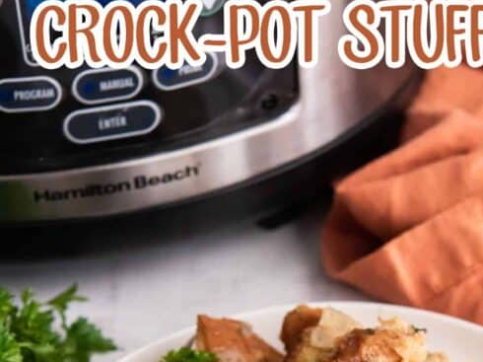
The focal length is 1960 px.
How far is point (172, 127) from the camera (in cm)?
88.0
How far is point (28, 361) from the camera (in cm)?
82.8
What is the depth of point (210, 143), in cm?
89.1
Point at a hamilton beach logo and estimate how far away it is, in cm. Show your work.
Position in the image: (116, 187)
Edges: (34, 197), (199, 171)
Span in pixels = √((199 - 34)² + (197 - 171)²) = 167 px
True span ≈ 7.6 cm
Depth = focal length × true span / span in pixels = 1960 × 7.6 / 167 = 89.2 cm
